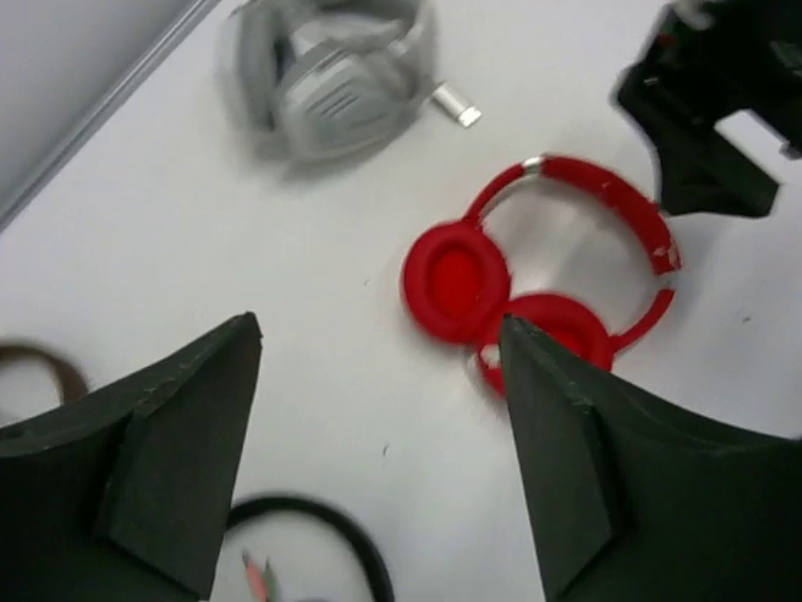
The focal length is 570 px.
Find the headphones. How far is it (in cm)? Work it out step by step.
Position in the image: (453, 276)
Edges: (475, 202), (622, 349)
Size in the image = √((622 - 475)² + (349 - 202)²) = 208 px
Real size ≈ 15.6 cm
Depth = focal length · real size / size in the image = 570 · 15.6 / 208 = 42.8 cm
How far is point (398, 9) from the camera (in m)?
0.52
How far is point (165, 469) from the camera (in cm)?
9.0
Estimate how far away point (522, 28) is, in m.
0.53
